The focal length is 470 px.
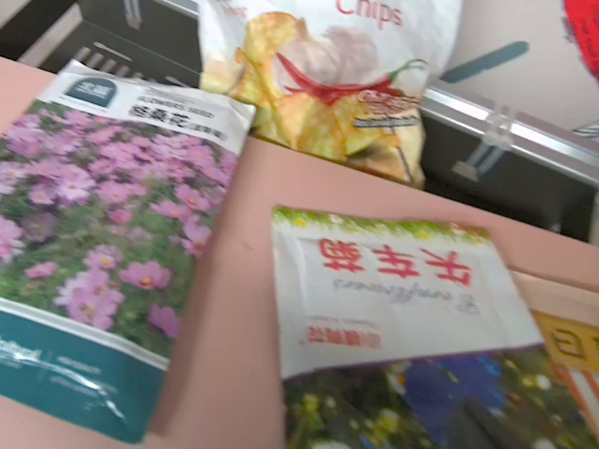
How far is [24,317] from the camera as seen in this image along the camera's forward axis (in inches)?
5.98

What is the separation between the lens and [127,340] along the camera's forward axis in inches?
6.17

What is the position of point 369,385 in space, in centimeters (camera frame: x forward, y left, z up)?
(18.0, -2.2, -5.0)

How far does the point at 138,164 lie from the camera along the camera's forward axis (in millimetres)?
205

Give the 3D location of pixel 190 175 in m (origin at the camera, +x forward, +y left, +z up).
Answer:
(0.207, 0.050, 0.021)

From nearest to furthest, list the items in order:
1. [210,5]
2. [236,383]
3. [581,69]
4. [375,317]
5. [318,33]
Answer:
1. [236,383]
2. [375,317]
3. [318,33]
4. [210,5]
5. [581,69]

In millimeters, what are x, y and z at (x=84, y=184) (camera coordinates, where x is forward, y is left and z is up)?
(192, 94, 16)

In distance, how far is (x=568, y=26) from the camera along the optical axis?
1.090 feet

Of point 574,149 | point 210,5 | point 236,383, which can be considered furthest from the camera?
point 574,149

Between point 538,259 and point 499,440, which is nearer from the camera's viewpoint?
point 499,440

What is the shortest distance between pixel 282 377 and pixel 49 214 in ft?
0.354

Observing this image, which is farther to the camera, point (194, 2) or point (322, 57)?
point (194, 2)

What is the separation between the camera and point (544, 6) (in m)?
0.329

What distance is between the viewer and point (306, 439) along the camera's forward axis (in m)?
0.162

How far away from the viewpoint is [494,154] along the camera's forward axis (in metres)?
0.322

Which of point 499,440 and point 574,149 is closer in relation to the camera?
point 499,440

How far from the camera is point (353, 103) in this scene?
0.276 m

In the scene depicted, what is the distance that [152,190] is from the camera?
196mm

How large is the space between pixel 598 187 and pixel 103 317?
292 millimetres

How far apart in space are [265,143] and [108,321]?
13.4cm

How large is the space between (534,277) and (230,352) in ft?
0.486

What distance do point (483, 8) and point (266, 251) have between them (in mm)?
241

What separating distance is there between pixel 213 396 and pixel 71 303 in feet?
0.187
